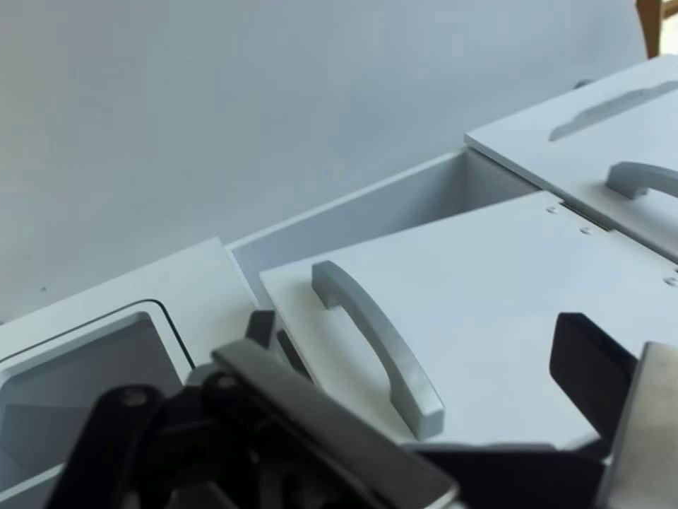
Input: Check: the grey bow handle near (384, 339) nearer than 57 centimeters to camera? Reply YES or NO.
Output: YES
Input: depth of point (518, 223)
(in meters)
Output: Around 0.386 meters
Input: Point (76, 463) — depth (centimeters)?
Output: Around 8.1 centimeters
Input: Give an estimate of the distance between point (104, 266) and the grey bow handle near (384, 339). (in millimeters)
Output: Around 325 millimeters
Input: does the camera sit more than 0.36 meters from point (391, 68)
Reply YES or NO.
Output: YES
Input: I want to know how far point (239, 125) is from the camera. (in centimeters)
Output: Around 45.7 centimeters
